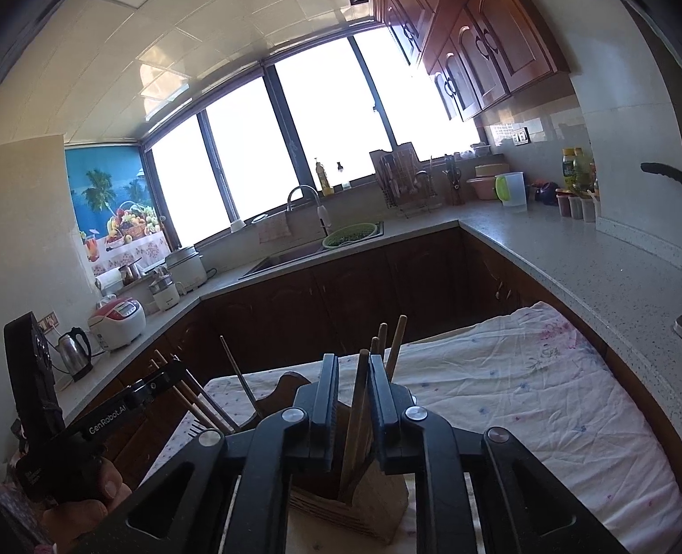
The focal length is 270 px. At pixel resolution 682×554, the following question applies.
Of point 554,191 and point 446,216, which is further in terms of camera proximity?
point 446,216

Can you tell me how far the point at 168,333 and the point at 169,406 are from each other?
0.36 metres

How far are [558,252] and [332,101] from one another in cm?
174.6

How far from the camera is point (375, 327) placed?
133.5cm

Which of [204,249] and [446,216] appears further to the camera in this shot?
[204,249]

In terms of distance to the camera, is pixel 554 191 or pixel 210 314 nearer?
pixel 554 191

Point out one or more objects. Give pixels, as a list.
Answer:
- chopstick (361,387)

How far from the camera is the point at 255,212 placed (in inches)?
79.00

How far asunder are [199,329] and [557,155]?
1.99m

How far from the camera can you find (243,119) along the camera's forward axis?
1.77 meters

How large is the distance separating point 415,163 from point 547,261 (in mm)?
1103

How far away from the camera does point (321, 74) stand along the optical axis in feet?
5.19

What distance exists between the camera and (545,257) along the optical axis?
1.626 ft

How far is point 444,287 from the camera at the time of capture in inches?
47.68

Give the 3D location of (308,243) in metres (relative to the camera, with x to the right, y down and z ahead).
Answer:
(-0.213, -0.216, 1.762)

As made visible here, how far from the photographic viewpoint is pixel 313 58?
1539 mm

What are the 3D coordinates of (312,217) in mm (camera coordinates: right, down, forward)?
(-185, -386, 1728)

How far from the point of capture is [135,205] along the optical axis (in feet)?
5.67
